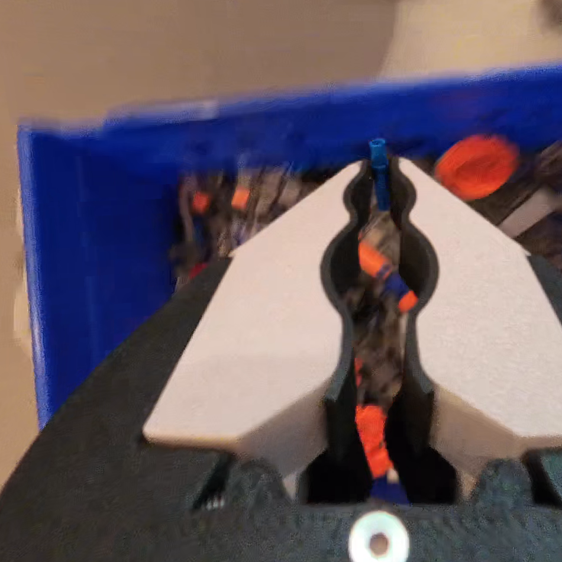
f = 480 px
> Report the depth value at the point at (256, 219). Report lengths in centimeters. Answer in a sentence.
From where the picture was taken, the point at (256, 219) is about 28.3 centimeters away.
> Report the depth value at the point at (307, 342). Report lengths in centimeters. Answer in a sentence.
From where the picture was taken, the point at (307, 342) is about 8.0 centimeters away.
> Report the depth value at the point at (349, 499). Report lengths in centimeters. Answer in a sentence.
From where the picture was taken, the point at (349, 499) is about 27.5 centimeters away.
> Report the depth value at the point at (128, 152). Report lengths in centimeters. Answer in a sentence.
From where the picture was taken, the point at (128, 152) is about 23.9 centimeters away.
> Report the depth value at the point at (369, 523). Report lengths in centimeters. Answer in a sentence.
From where the picture was taken, the point at (369, 523) is about 5.5 centimeters away.
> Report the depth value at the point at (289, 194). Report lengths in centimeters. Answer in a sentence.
From where the picture was taken, the point at (289, 194) is about 27.1 centimeters away.
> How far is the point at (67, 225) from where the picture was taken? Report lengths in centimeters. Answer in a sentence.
Seen from the camera, the point at (67, 225) lies at a depth of 22.4 centimeters.
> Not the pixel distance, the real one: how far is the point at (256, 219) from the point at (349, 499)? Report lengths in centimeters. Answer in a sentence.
The Euclidean distance from the point at (256, 219) to the point at (349, 499) measures 16.2 centimeters.
